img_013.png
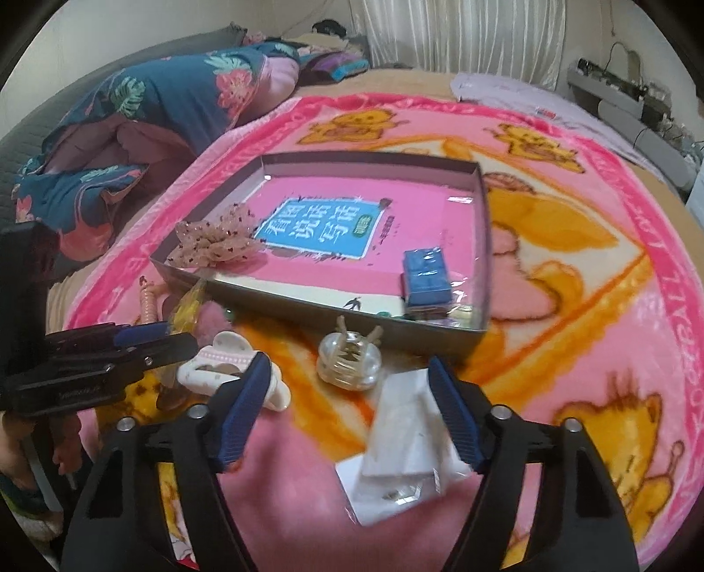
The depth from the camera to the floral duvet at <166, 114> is 357 millimetres.
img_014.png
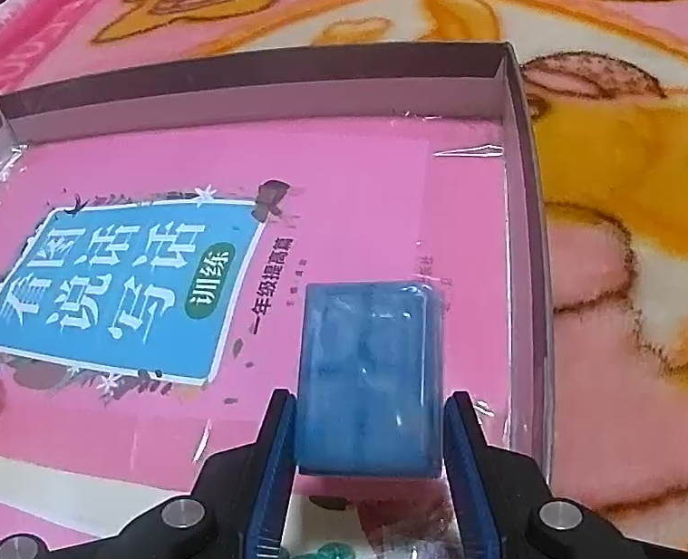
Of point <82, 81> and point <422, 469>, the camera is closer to point <422, 469>.
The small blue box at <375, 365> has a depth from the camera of 111 millimetres.
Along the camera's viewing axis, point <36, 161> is 286 millimetres out.
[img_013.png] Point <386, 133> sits 424 millimetres from the camera.
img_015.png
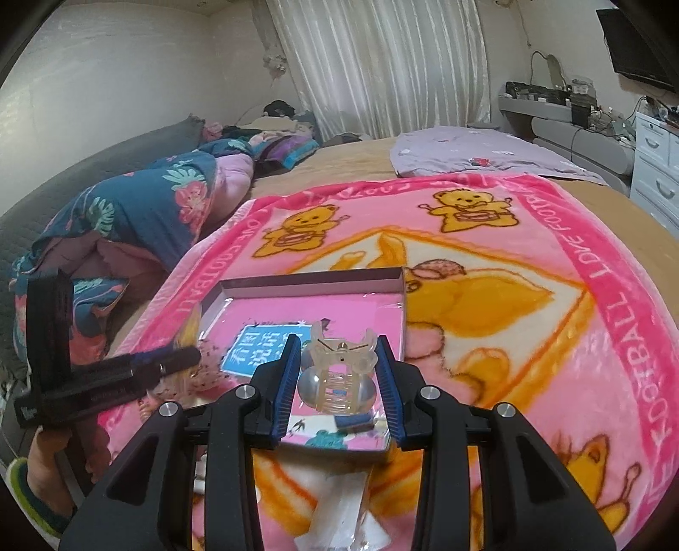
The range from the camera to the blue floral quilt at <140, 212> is 452 millimetres.
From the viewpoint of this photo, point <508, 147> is 836 millimetres away.
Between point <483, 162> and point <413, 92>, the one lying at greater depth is point <413, 92>.
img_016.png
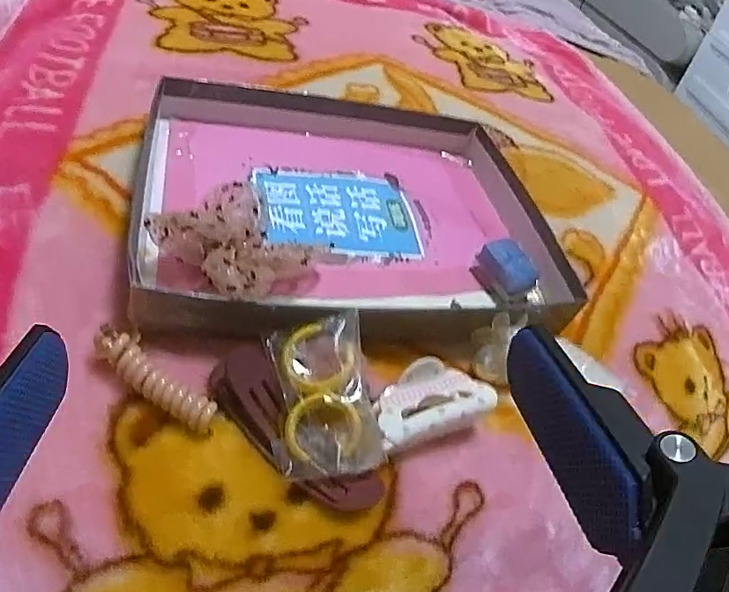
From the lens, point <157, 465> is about 237 millimetres away.
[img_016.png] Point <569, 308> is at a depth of 362 millimetres.
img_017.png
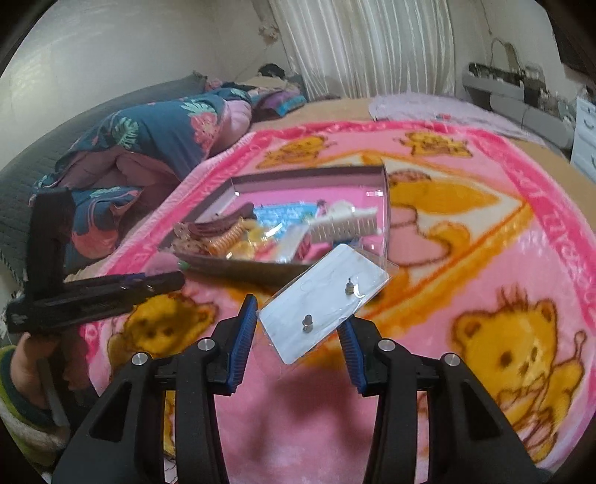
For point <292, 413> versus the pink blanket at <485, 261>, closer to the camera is point <292, 413>.
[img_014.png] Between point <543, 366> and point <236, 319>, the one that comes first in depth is point <543, 366>.
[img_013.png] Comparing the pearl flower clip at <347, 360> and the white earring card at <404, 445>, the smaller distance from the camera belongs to the white earring card.
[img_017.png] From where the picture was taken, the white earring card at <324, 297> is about 108 millimetres away.
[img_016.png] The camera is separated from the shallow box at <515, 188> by 449 millimetres.
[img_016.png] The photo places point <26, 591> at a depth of 178 millimetres.
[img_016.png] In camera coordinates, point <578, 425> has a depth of 91 millimetres.
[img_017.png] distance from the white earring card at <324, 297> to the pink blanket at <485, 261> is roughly 210 millimetres
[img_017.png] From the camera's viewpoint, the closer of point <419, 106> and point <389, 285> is point <389, 285>.
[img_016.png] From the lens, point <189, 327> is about 282 millimetres away.
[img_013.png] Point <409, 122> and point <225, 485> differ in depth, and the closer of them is point <225, 485>.
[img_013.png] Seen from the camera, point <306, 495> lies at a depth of 116 millimetres.
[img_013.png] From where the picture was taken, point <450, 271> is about 205 millimetres away.
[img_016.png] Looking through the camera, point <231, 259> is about 290 millimetres away.
